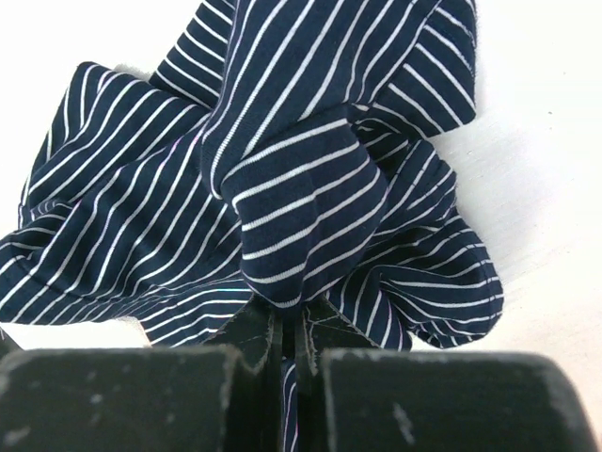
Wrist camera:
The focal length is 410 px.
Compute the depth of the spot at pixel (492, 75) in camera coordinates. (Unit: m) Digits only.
0.143
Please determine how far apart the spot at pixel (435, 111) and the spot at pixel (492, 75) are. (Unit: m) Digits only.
0.027
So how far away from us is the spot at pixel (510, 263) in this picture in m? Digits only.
0.165
